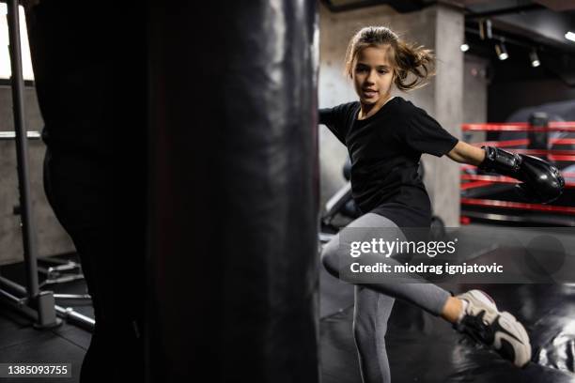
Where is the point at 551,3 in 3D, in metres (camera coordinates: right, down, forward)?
(2.13, -1.51, 4.20)

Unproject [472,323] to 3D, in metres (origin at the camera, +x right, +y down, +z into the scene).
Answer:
(0.46, 0.33, 1.31)

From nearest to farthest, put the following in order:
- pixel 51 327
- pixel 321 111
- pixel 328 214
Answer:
pixel 321 111 → pixel 51 327 → pixel 328 214

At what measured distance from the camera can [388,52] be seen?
1.52 m

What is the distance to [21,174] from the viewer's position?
2.66 m

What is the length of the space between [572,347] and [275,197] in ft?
6.86

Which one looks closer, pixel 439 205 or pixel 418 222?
pixel 418 222

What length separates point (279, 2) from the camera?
3.24ft

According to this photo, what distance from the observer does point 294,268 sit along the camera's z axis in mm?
1047

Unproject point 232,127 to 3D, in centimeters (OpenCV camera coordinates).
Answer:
(-10, -12, 97)

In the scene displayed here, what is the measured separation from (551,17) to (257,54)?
7517 millimetres

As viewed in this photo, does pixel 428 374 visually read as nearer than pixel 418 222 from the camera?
No

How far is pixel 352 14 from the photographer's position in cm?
490

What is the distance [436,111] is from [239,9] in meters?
3.72

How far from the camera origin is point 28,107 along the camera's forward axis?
13.5ft

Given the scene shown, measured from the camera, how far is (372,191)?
1.57m

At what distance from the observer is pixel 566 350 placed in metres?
2.41

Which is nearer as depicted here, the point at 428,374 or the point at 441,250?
the point at 428,374

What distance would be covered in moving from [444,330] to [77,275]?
251 cm

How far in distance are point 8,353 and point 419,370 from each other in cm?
188

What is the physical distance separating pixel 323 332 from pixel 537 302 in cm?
138

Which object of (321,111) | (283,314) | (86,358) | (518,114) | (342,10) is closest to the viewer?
(283,314)

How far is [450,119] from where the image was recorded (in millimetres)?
4535
